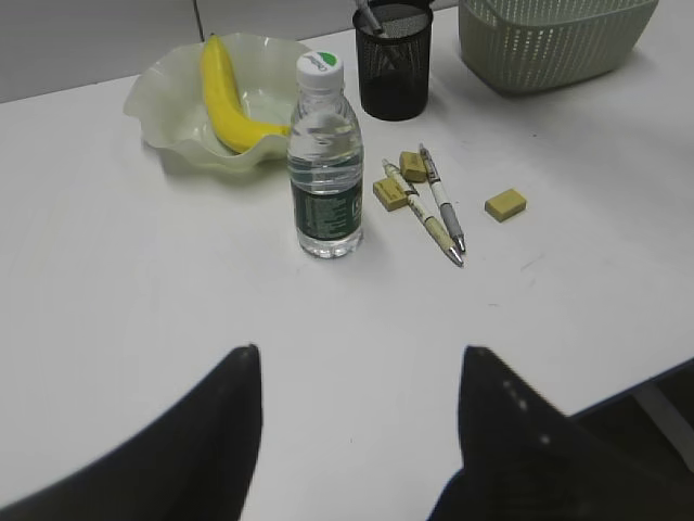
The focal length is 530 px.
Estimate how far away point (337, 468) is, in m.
0.339
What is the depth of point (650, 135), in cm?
56.5
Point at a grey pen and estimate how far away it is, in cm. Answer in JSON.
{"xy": [441, 200], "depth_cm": 50.0}
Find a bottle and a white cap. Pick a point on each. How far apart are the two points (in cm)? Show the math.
Bottle: pixel (326, 149), depth ≈ 37.2 cm
White cap: pixel (319, 67), depth ≈ 34.3 cm
Difference across the image ≈ 4.7 cm
Depth difference = 37.2 − 34.3 = 2.9 cm
Total distance = √(difference across the image² + depth difference²) = √(4.7² + 2.9²) = 5.5 cm
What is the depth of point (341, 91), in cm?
35.9
